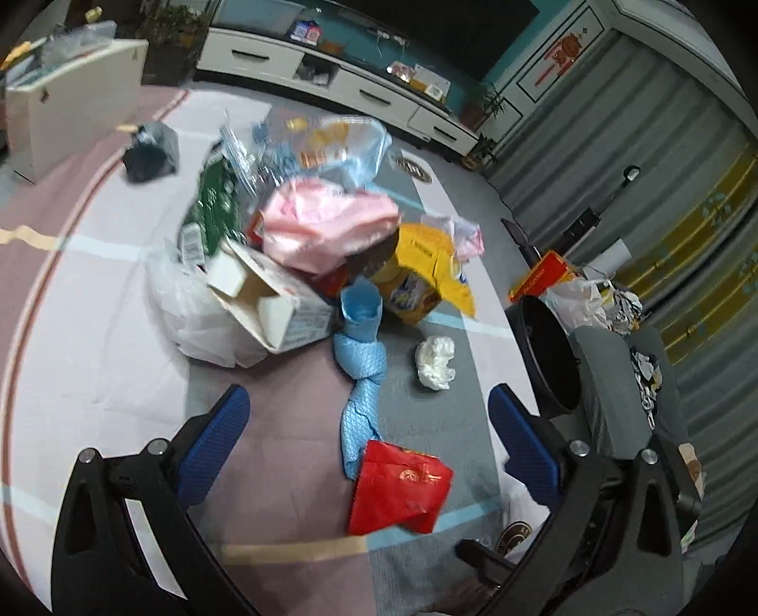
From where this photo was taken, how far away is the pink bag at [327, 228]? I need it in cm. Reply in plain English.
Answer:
The distance from the camera to the pink bag at [327, 228] is 16.4 cm.
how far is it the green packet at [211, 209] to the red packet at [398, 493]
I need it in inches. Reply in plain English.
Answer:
The real-world distance between the green packet at [211, 209] and the red packet at [398, 493] is approximately 9.7 in.
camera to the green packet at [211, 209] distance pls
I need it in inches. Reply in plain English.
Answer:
In camera coordinates, the green packet at [211, 209] has a depth of 7.6 in.
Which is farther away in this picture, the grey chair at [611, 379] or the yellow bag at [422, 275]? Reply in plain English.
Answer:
Looking at the grey chair at [611, 379] and the yellow bag at [422, 275], the one further back is the grey chair.
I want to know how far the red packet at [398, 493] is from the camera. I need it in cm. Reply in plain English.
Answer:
The distance from the camera to the red packet at [398, 493] is 16.5 cm.
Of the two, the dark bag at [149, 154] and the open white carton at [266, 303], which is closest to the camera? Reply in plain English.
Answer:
Of the dark bag at [149, 154] and the open white carton at [266, 303], the shallower in depth is the open white carton.
